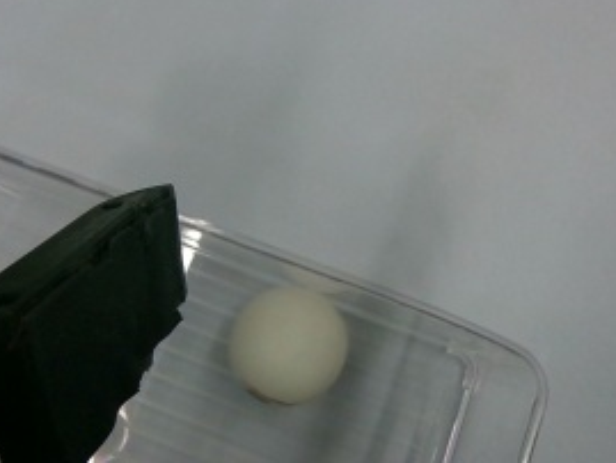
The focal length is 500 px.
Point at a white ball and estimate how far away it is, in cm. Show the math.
Pixel: (287, 342)
Edges: (247, 387), (331, 303)
Size in the image = √((331 - 247)² + (387 - 303)²) = 119 px
Real size ≈ 3.9 cm
Depth = focal length · real size / size in the image = 500 · 3.9 / 119 = 16.4 cm
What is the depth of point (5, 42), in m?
0.22
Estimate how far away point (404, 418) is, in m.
0.19
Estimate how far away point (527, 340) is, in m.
0.20
